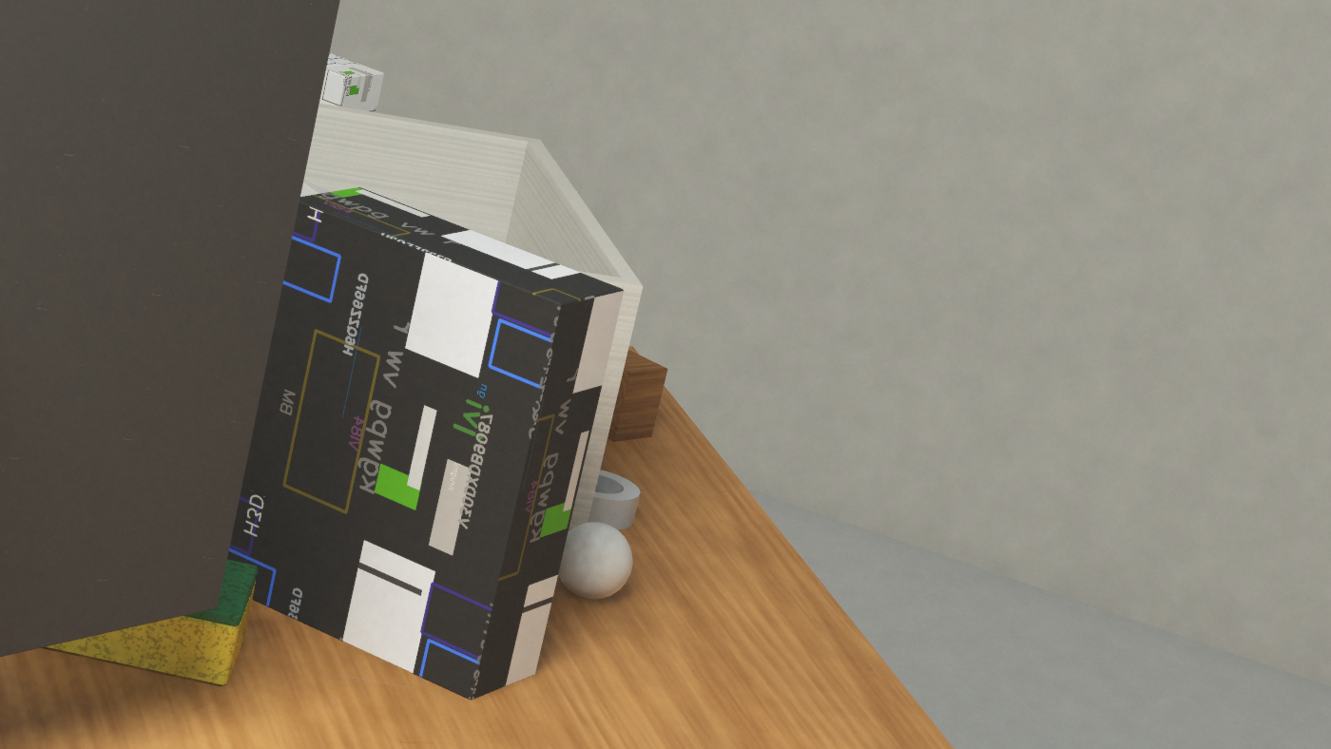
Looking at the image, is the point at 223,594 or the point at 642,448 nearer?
the point at 223,594

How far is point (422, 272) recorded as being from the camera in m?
1.709

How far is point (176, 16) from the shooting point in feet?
4.658

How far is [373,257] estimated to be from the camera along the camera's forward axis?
172.3 centimetres

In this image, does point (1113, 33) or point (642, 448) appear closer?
point (642, 448)

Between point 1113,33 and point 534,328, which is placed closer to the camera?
point 534,328

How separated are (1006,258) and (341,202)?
3058 mm

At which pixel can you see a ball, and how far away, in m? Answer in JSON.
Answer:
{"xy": [595, 561], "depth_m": 1.882}

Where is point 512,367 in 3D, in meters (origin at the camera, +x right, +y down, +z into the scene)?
(-0.075, -0.004, 1.690)

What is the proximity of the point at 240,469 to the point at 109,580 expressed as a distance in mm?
83

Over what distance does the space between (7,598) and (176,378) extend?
121mm

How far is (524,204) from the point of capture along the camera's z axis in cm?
215.0

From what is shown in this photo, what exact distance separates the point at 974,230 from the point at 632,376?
262.9 cm

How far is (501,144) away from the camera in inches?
85.12

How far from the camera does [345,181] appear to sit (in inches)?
84.53

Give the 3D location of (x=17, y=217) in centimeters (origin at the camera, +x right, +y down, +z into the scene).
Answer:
(-26.2, -6.4, 138.8)

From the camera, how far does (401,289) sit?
1717 mm

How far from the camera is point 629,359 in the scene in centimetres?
219.5
